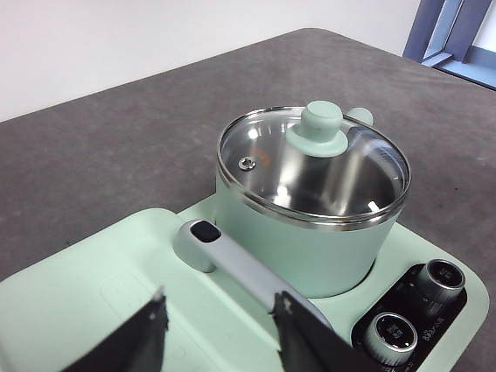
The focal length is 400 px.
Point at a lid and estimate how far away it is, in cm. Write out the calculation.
Pixel: (312, 157)
Edges: (218, 153), (409, 173)
Size in the image = √((409 − 218)² + (173 − 153)²) = 192 px
True size ≈ 15.1 cm
Depth = focal length × true size ÷ size in the image = 400 × 15.1 ÷ 192 = 31.5 cm
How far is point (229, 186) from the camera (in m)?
0.31
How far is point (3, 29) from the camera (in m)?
0.54
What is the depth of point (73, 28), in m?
0.61
